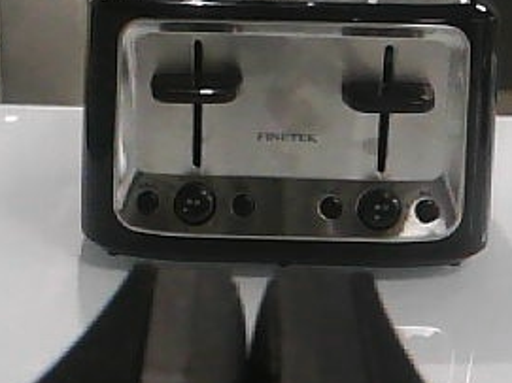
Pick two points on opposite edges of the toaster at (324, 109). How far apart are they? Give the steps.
Physical size ≈ 25.1 cm
Edges: (85, 101), (493, 116)
Size in the image = √((493 − 85)² + (116 − 101)²) = 408 px
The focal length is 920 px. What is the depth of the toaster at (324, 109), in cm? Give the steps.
Distance = focal length × physical size ÷ size in the image = 920 × 25.1 ÷ 408 = 56.6 cm
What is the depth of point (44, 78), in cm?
168.9
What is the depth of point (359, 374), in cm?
9.4
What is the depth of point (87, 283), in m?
0.578
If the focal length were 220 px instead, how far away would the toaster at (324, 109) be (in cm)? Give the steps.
Distance = focal length × physical size ÷ size in the image = 220 × 25.1 ÷ 408 = 13.5 cm
